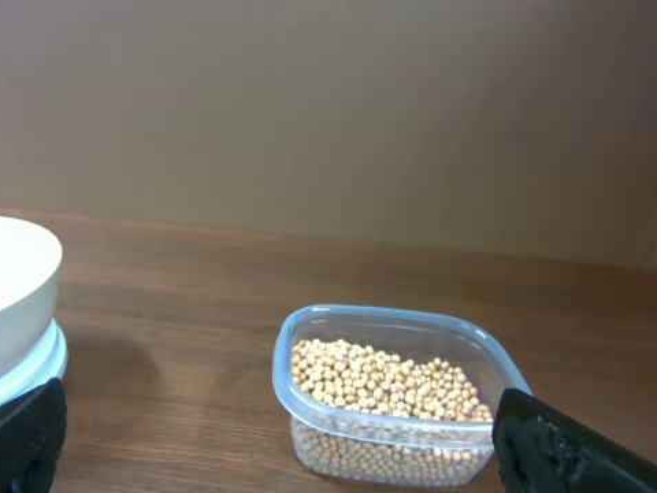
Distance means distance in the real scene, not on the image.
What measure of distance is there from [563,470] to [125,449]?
11.30 inches

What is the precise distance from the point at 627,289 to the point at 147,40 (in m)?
0.69

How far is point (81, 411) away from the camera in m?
0.30

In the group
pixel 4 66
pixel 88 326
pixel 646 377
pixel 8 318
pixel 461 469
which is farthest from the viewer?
pixel 4 66

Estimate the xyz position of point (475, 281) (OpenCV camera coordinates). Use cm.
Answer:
(18.4, 4.4, 58.3)

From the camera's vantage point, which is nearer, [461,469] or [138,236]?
[461,469]

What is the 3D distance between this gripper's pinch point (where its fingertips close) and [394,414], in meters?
0.20

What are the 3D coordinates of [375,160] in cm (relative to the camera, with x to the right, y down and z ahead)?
(6.1, -11.4, 60.0)

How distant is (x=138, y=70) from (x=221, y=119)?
116 mm

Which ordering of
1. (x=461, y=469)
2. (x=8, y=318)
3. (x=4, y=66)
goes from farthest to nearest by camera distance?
1. (x=4, y=66)
2. (x=461, y=469)
3. (x=8, y=318)

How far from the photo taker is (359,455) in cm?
26.9

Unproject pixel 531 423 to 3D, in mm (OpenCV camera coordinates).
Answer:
(37, 33, 86)

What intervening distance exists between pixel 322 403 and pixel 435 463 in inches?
3.07

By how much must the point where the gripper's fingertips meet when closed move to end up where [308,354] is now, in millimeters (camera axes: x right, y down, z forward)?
(-4, 40, 216)

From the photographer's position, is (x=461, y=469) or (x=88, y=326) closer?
(x=461, y=469)

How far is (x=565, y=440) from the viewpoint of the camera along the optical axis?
0.08m

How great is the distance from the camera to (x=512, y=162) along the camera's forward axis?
2.012ft

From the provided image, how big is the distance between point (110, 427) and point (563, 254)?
636mm

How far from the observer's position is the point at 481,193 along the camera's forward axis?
0.63 m

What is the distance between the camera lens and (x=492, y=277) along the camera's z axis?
60.2cm

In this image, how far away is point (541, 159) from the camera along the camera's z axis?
615 mm

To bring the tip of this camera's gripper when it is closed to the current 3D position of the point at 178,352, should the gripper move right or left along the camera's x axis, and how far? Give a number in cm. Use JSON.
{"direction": "left", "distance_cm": 12.1}

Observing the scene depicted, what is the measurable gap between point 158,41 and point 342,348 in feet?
1.41

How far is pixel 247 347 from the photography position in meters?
0.40

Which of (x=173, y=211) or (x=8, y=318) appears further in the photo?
(x=173, y=211)

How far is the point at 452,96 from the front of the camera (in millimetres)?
570

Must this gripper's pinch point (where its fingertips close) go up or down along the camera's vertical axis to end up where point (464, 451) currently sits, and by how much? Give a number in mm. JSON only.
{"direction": "down", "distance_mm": 79}
